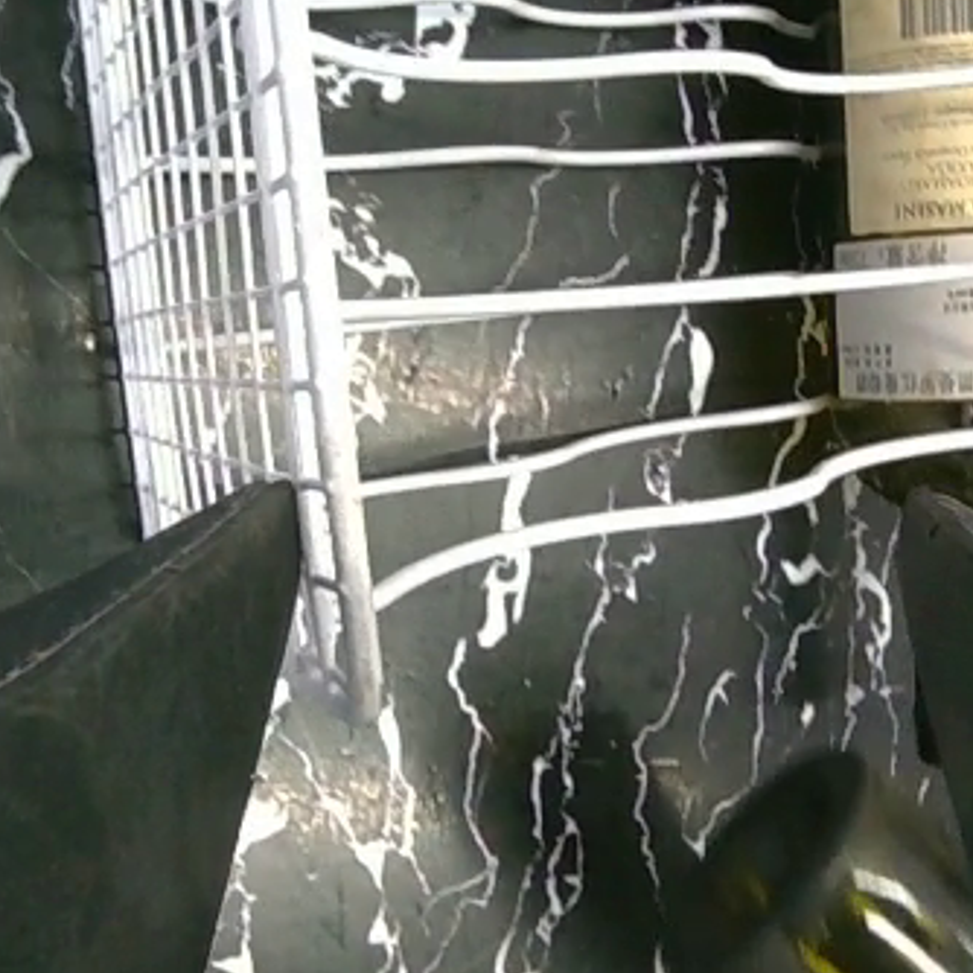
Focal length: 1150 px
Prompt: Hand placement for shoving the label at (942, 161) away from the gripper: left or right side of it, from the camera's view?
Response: left

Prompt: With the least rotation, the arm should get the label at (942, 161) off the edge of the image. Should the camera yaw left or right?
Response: left

